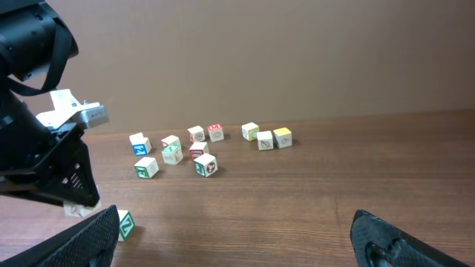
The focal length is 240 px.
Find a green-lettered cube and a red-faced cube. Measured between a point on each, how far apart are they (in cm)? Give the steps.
Green-lettered cube: at (128, 223), depth: about 33.9 cm
Red-faced cube: at (198, 148), depth: about 48.9 cm
Gap in the image plane: about 12.4 cm
Depth gap = 48.9 - 33.9 = 15.0 cm
Straight-line distance = sqrt(gap in the image plane^2 + depth gap^2) = sqrt(12.4^2 + 15.0^2) = 19.5 cm
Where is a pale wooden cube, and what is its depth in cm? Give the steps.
Position in the image: (205, 162)
Edges: (197, 170), (215, 159)
Size in pixels = sqrt((215 - 197)^2 + (170 - 159)^2) = 21 px
Actual size: about 4.1 cm
Distance from the camera = focal length * actual size / size in pixels = 240 * 4.1 / 21 = 46.9 cm
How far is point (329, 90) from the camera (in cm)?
57.9
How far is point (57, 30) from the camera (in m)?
0.22
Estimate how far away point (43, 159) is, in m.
0.21
